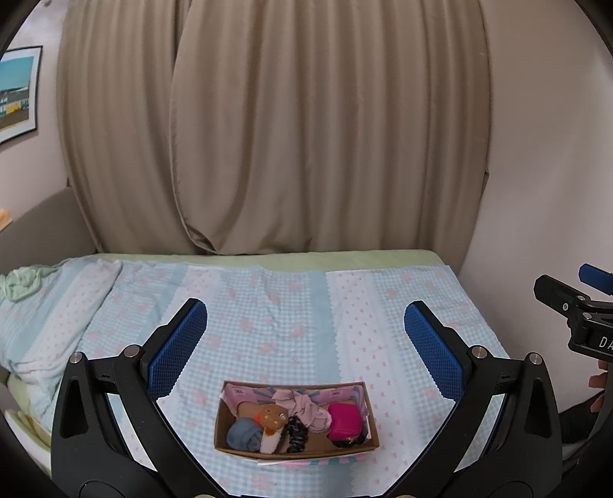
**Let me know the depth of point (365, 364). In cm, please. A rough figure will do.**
51 centimeters

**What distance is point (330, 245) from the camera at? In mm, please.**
930 millimeters

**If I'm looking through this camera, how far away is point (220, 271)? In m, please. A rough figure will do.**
0.81 meters

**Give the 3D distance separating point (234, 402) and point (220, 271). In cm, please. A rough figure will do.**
49 centimeters

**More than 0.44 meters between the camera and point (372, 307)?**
yes

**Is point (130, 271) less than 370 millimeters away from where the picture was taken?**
no

